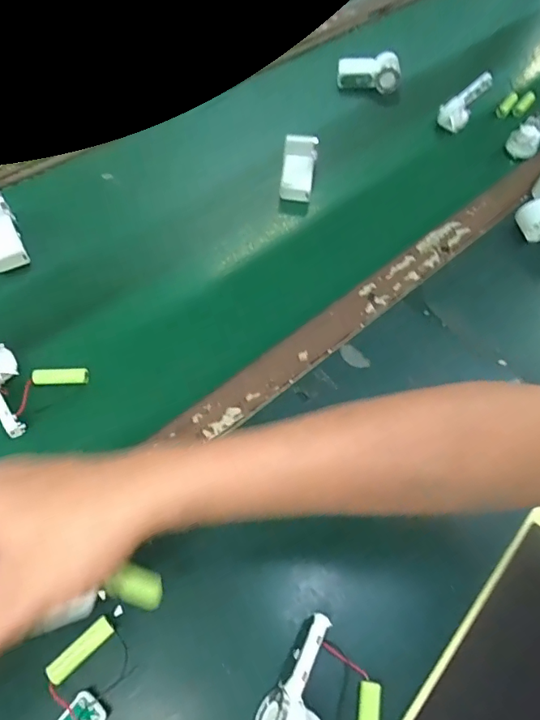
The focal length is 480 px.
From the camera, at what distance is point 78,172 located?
652mm

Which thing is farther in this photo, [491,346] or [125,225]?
[125,225]

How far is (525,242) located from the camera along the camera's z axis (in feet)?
1.990

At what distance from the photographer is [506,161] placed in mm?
730

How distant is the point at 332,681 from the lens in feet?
1.175

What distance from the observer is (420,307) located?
55.1cm

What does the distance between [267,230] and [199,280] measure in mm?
112

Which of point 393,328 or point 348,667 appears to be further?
point 393,328

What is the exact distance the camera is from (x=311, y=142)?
0.637 m

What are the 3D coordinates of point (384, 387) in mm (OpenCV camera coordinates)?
(117, 28, 494)

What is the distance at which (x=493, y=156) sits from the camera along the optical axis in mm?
735

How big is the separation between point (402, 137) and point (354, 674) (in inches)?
28.34

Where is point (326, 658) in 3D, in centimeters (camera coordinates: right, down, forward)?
(4.2, 22.5, 36.5)

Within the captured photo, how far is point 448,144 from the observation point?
744 mm

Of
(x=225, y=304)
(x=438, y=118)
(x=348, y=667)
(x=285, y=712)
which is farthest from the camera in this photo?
(x=438, y=118)

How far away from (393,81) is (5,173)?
599 mm

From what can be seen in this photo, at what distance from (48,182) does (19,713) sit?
1.895ft

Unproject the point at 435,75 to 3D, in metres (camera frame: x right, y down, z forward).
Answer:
(0.263, -0.451, 0.769)

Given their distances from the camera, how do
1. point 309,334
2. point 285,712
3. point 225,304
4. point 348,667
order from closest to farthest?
point 285,712, point 348,667, point 309,334, point 225,304

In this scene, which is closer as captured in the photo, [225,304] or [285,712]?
[285,712]

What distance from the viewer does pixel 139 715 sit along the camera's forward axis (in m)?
0.347

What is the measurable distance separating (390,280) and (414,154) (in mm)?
309

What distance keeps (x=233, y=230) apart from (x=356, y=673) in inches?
18.98
